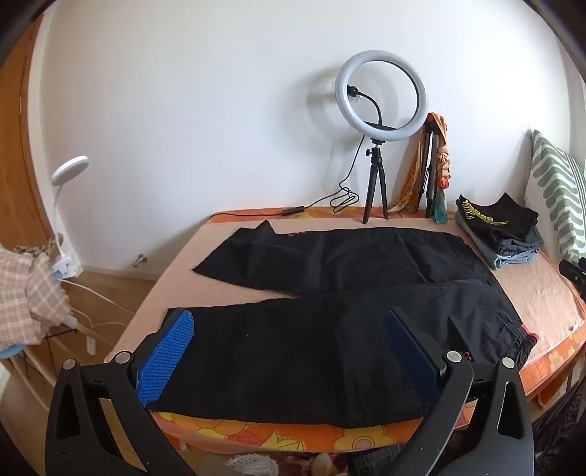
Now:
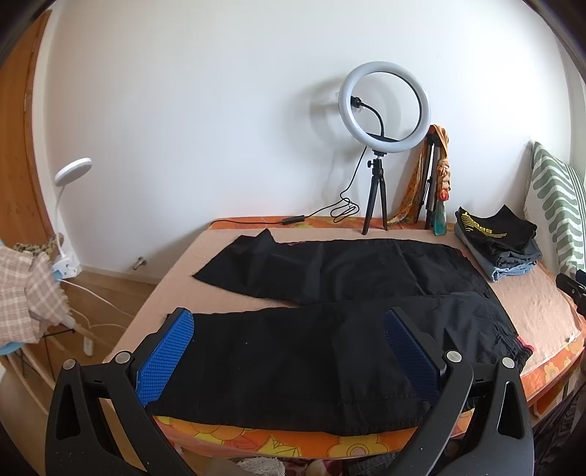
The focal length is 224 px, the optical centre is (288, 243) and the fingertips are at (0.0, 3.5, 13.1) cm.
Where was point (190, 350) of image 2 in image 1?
[191, 347]
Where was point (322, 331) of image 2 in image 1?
[324, 322]
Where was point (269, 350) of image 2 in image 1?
[271, 342]
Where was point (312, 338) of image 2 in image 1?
[314, 329]
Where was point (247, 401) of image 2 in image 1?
[249, 395]
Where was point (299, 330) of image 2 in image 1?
[301, 321]
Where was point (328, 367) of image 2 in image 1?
[331, 359]
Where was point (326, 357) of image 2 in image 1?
[329, 348]
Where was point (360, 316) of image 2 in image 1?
[363, 306]
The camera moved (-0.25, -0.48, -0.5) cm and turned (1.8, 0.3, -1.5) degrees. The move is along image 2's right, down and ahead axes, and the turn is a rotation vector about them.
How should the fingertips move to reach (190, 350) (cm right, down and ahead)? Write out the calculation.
In image 1: (191, 347)
Lens distortion: too large to triangulate
Depth by eye ≈ 29.2 cm
Right of the camera ≈ -15.1 cm
Down from the camera ≈ 16.3 cm
Offset = (right, down, depth) - fingertips = (-15.1, 16.3, 29.2) - (0.0, 3.5, 13.1) = (-15.1, 12.8, 16.1) cm
Between the fingers? no
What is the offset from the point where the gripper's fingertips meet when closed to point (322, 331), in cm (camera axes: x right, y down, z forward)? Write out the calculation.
In image 1: (324, 322)
Lens distortion: small
Corrected for the turn = (324, 322) rotated by (-1.8, -0.3, 1.5) degrees = (321, 331)
Parallax in x = 321 - 322 = -1 px, too small to triangulate
Depth by eye ≈ 30.1 cm
Right of the camera ≈ 4.9 cm
Down from the camera ≈ 12.6 cm
Offset = (right, down, depth) - fingertips = (4.9, 12.6, 30.1) - (0.0, 3.5, 13.1) = (4.9, 9.1, 17.0) cm
Between the fingers? no
